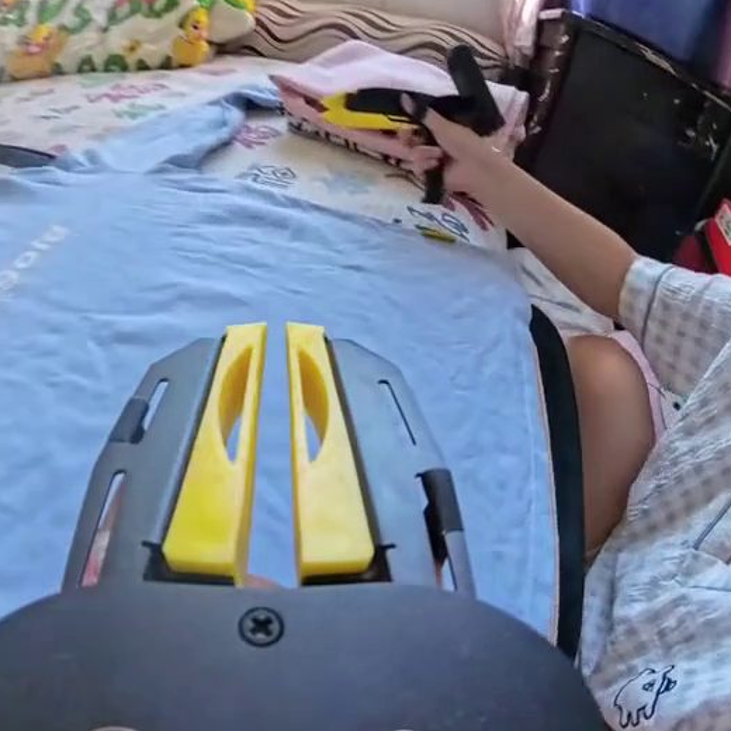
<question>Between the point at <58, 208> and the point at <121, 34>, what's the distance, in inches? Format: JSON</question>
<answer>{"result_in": 45.6}</answer>
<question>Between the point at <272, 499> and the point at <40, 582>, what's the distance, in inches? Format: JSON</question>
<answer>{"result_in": 6.4}</answer>
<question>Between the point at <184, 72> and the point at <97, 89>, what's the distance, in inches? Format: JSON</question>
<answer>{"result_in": 12.2}</answer>
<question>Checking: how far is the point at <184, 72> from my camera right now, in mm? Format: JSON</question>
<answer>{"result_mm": 979}</answer>
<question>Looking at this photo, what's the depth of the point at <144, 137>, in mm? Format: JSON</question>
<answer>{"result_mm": 601}</answer>
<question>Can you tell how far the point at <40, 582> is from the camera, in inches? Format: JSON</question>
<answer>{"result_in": 6.7}</answer>
